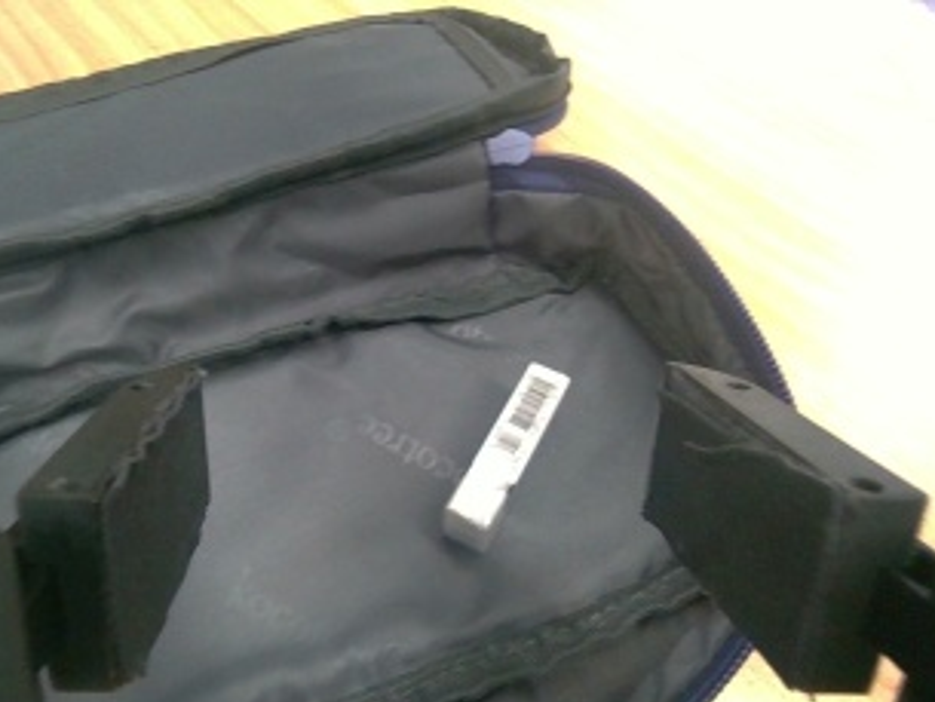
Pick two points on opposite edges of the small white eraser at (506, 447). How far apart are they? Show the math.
Physical size ≈ 4.5 cm
Opposite edges: (460, 541), (546, 369)
Apparent size = √((546 − 460)² + (541 − 369)²) = 192 px
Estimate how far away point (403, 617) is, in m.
0.145
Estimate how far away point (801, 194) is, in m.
0.218
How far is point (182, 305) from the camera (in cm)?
18.1
